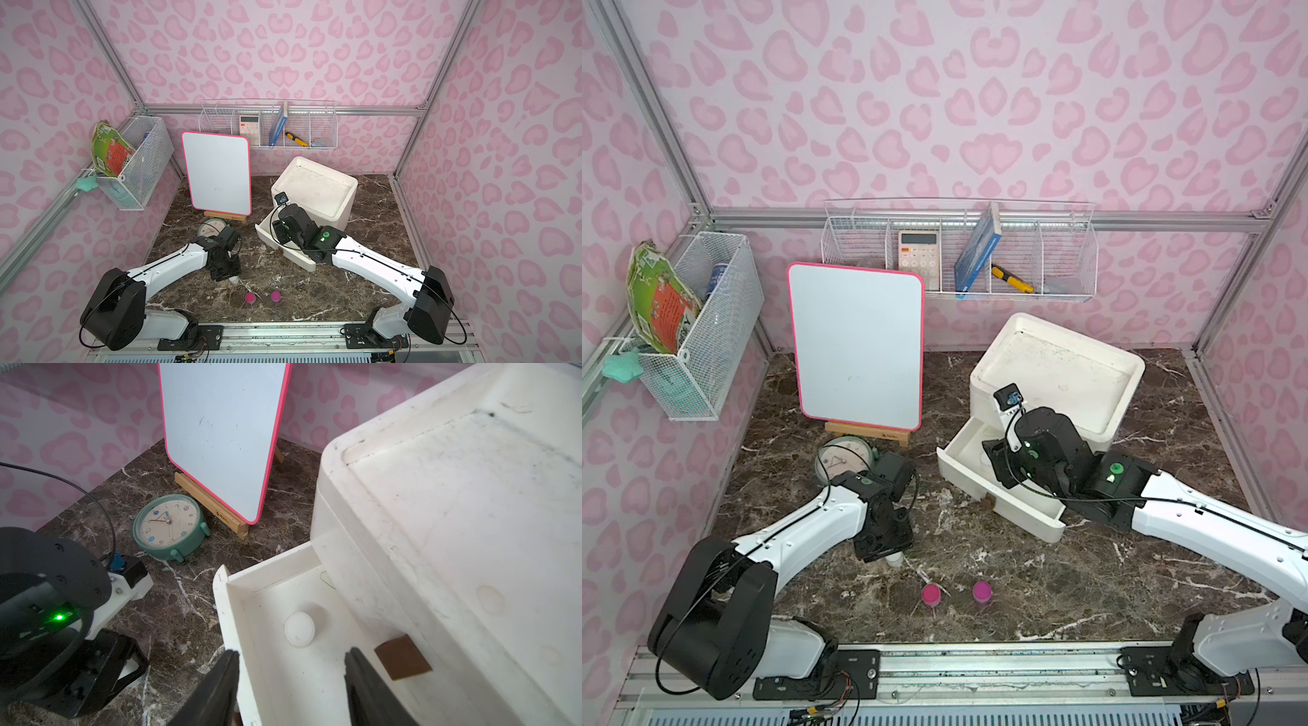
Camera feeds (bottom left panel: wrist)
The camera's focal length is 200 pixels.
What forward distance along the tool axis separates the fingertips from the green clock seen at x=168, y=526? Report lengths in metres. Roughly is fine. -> 0.30 m
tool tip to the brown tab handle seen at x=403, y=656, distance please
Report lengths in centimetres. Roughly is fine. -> 8 cm
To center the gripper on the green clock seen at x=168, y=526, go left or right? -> left
